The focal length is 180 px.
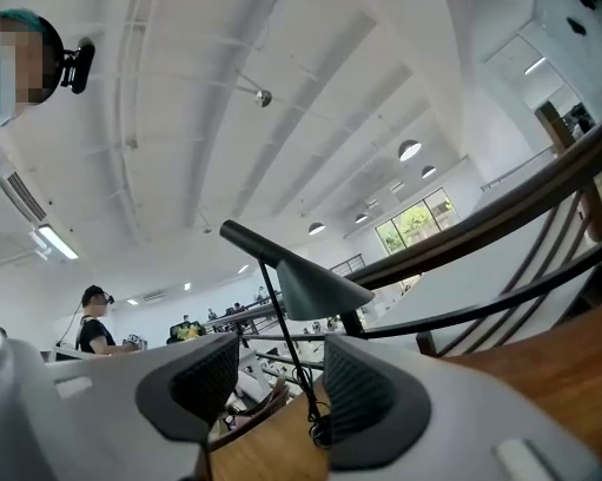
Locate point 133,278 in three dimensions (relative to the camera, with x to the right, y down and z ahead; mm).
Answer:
(-4493, 1015, 3524)

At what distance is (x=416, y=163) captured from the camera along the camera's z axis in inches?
225.51

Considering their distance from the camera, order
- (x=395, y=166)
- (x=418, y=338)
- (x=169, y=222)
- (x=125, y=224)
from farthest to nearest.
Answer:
1. (x=395, y=166)
2. (x=169, y=222)
3. (x=125, y=224)
4. (x=418, y=338)

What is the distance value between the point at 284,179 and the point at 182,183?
2.746 m

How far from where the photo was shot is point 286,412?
15.55 inches

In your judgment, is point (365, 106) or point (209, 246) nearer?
point (365, 106)

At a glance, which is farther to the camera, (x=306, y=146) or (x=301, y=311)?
(x=306, y=146)

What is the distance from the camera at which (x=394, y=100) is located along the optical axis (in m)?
3.358

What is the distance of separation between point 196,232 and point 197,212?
2.488ft

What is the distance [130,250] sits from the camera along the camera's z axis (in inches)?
140.38

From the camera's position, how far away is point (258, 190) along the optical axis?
4807mm

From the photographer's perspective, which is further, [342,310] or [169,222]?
[169,222]

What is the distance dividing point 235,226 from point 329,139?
4669 millimetres

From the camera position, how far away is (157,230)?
3.902 metres

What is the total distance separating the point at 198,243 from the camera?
478.5 cm

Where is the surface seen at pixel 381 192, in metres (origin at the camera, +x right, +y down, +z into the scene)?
(3.100, -1.836, 6.584)

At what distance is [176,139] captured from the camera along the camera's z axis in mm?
2287

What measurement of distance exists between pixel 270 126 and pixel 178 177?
2.111m

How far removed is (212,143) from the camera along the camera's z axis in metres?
2.607

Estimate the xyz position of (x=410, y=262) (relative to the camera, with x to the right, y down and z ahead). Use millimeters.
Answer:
(311, 59, 469)

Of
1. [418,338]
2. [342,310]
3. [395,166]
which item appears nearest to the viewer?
[342,310]

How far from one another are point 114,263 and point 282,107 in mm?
5570

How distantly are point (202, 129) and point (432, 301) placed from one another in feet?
13.133
